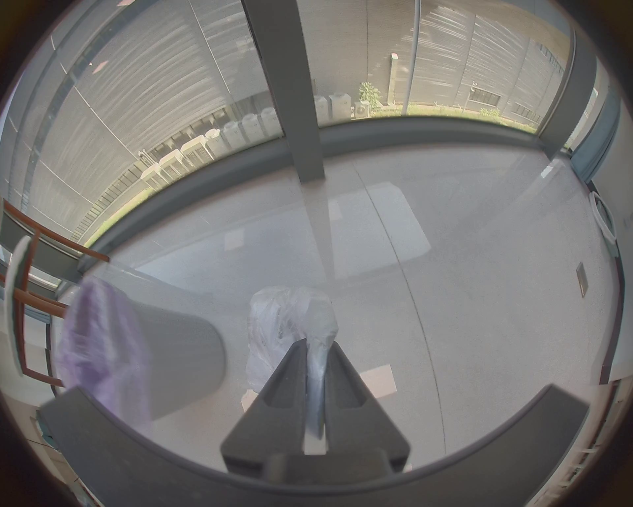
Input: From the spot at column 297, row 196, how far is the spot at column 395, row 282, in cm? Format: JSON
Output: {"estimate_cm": 28.7}
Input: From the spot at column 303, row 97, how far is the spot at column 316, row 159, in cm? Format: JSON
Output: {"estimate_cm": 13.8}
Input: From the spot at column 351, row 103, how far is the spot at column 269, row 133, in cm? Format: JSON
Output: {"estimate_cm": 24.7}
